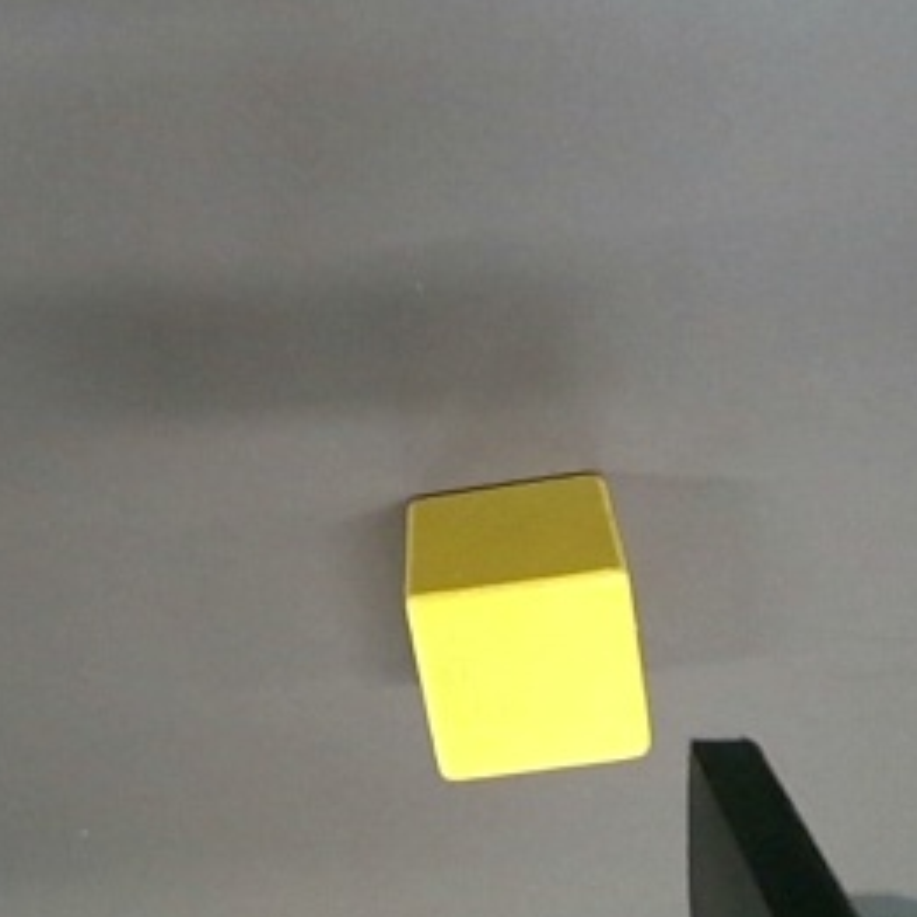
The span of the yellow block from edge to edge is 5.0 cm.
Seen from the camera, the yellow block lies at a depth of 29.6 cm.
